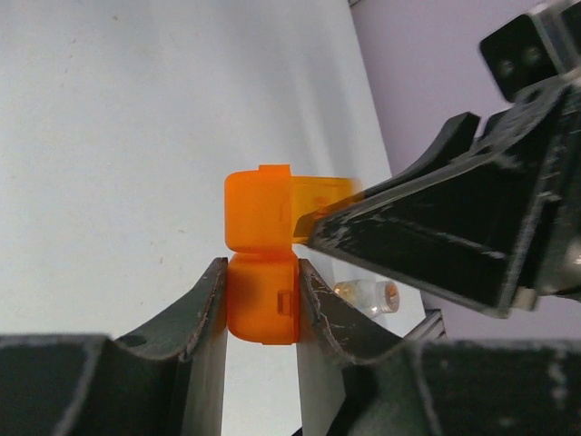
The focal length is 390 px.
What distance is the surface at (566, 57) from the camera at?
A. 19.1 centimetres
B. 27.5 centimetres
A
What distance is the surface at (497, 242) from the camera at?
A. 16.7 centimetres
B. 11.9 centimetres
A
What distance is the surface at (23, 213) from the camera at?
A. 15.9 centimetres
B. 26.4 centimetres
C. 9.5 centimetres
B
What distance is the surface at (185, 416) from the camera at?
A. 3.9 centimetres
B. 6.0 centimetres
B
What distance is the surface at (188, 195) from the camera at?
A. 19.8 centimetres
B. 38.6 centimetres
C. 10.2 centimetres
B
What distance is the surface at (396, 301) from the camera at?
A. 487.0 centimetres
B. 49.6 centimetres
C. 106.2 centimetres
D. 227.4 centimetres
B
